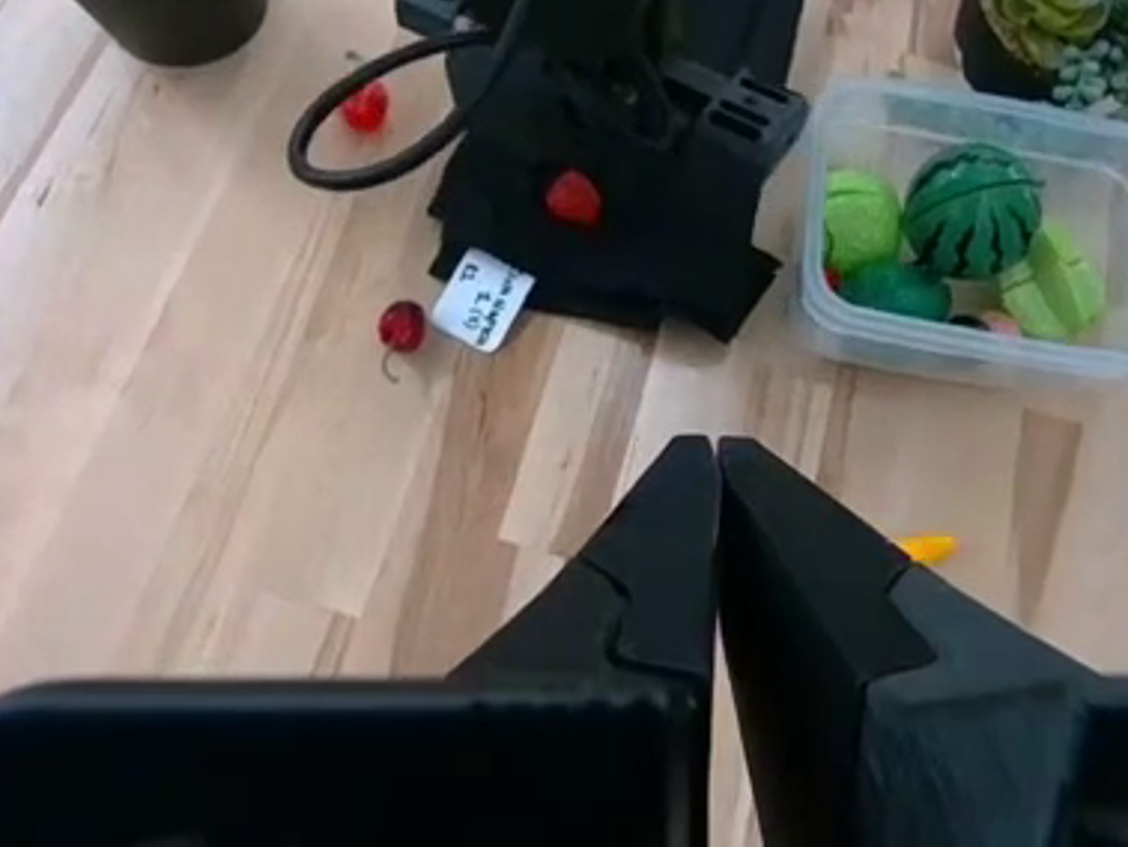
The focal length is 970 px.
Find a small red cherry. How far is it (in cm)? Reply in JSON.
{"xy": [571, 201], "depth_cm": 47.0}
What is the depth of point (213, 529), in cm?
40.9
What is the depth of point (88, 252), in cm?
44.7
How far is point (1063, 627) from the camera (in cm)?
43.9
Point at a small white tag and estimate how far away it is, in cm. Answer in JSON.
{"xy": [487, 293], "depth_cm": 46.1}
